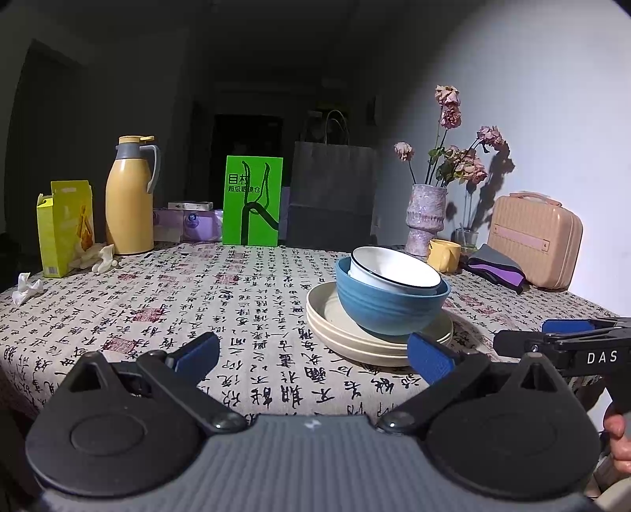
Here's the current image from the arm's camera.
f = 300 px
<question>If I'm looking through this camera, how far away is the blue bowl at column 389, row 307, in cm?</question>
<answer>about 30.7 cm</answer>
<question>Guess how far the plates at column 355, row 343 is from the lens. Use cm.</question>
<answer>about 30.0 cm</answer>
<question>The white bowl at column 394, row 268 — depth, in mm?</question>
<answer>about 407 mm</answer>
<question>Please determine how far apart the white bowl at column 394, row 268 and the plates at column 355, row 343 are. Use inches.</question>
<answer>about 5.9 in</answer>
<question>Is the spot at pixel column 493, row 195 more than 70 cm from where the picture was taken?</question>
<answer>yes</answer>
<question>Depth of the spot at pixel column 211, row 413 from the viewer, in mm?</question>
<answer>about 63 mm</answer>
